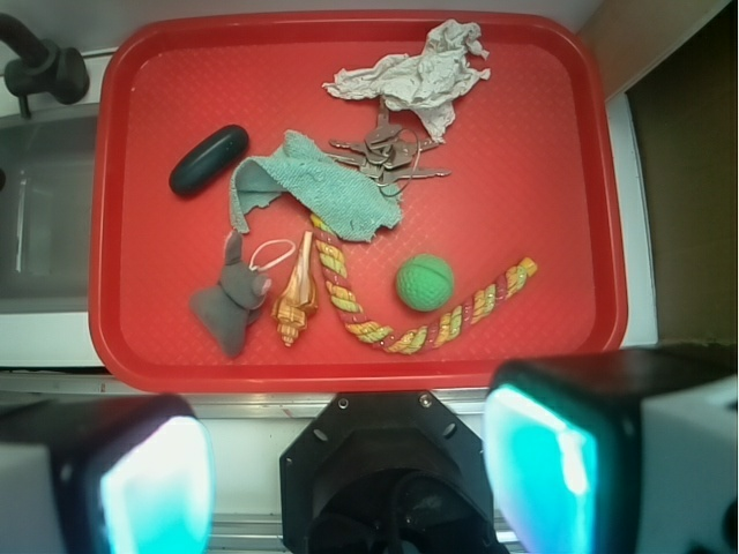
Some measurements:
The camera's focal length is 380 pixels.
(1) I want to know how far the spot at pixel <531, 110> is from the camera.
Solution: 30.2 cm
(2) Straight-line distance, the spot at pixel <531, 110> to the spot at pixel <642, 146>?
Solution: 10.2 cm
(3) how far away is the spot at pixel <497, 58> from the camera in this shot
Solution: 30.5 cm
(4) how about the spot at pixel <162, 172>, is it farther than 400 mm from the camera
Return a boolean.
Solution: False
